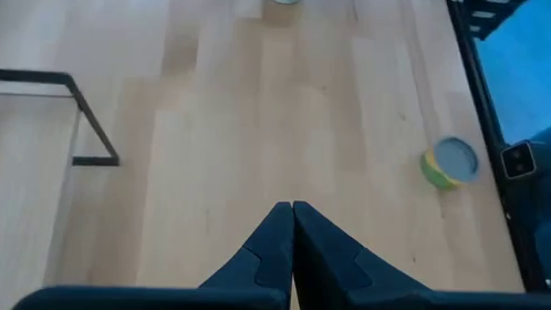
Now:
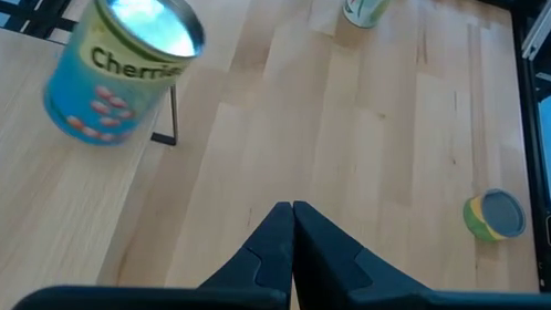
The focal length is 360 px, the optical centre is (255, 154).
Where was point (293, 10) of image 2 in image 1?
[215, 1]
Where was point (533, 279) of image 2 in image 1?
[499, 217]
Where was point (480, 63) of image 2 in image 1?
[412, 15]
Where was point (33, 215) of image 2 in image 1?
out of view
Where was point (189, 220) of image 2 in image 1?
[146, 237]
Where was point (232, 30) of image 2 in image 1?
[156, 34]
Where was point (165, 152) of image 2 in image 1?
[110, 174]
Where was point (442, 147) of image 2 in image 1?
[388, 107]
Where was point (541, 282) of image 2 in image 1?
[507, 216]
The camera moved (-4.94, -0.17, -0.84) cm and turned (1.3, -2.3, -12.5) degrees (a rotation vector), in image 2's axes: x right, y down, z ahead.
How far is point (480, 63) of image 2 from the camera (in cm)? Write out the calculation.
Match in image 1: (412, 15)
Lens distortion: small
With the camera's turn undone = (412, 15) rotated by (-1.3, 2.3, 12.5) degrees = (454, 61)
Shift in x = 454 - 480 = -26 px
Pixels from centre = 454 - 255 = 199 px
Depth = (focal length · move right - pixels from centre · move ahead) / shift = (360 · (-4.94) - 199 · (-0.84)) / (-26) = (-1778.4 - (-167.16)) / (-26) = -1611.24 / (-26) = 62.0 cm
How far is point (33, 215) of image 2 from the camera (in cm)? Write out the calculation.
Match in image 1: out of view, so can't triangulate
Estimated depth ≈ 25.5 cm
